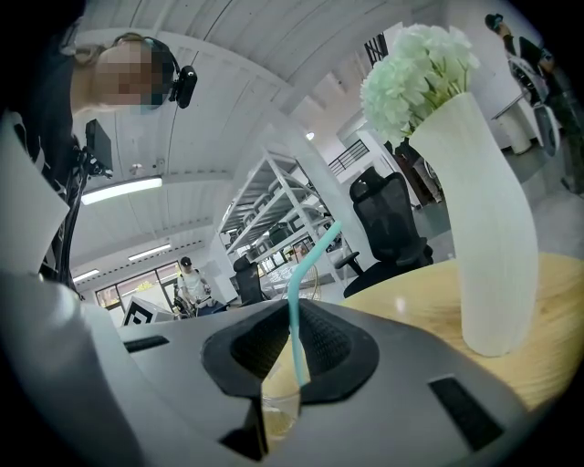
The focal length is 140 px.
Is the spot at (384, 243) out past 0.5 meters from the camera? Answer yes or no.
yes

Say which is more distant from the camera: the spot at (361, 204) or the spot at (244, 205). Reply in plain English.
The spot at (244, 205) is further away.

Would you say the spot at (193, 149) lies more than 0.8 meters from where the camera is? Answer yes or no.
yes

Work out how far the spot at (271, 238) is from the camera's viewpoint. Reply in plain English.
Maybe 1.80 meters.

The spot at (301, 207) or the spot at (218, 160), which one's closer? Reply in plain English.
the spot at (301, 207)

Please give distance of the spot at (193, 149) from the spot at (384, 243). Reply in plain English.
I'd say 2.67 meters.

